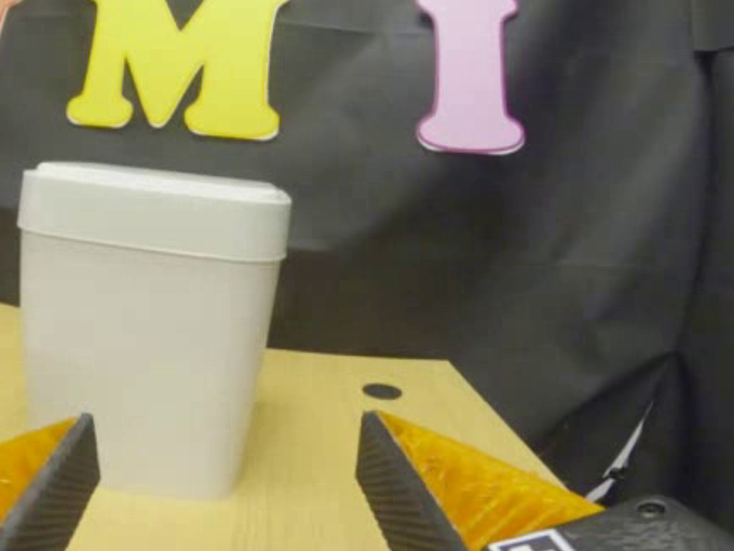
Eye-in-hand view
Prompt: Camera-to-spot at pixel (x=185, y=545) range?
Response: 349 mm.

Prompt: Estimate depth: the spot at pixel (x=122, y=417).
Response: 373 mm.

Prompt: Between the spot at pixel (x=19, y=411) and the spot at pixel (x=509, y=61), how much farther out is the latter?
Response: 290 mm.

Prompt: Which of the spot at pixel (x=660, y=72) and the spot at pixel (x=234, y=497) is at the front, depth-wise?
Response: The spot at pixel (x=234, y=497).

